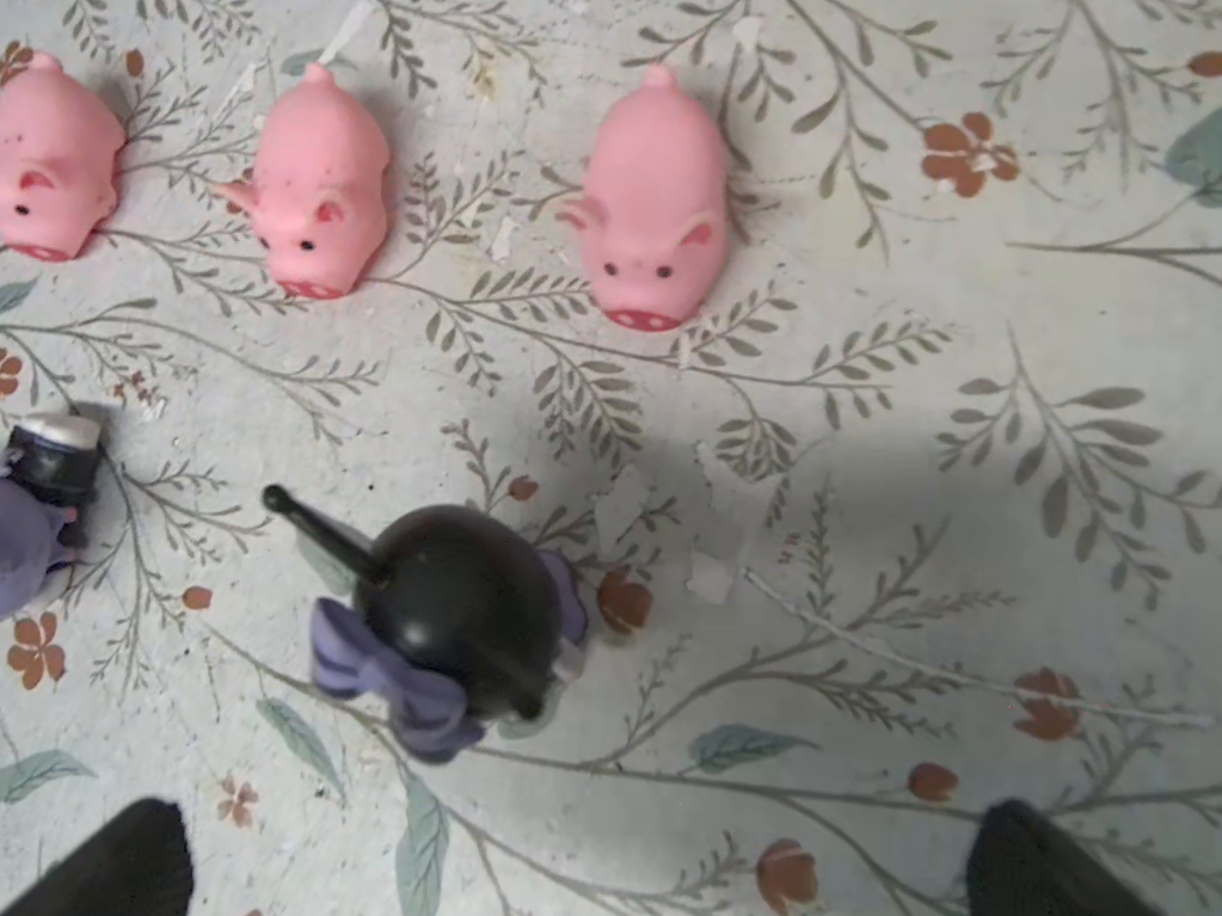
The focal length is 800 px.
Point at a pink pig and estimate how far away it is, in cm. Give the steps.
Position in the image: (650, 207)
Endpoints: (587, 169), (726, 234)
Apparent span = sqrt((726 - 587)**2 + (234 - 169)**2) = 153 px
Physical span ~ 3.2 cm
Distance from the camera = focal length * physical span / apparent span = 800 * 3.2 / 153 = 16.7 cm
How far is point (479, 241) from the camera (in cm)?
19.8
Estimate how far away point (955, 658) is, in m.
0.15
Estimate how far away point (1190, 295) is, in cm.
15.6
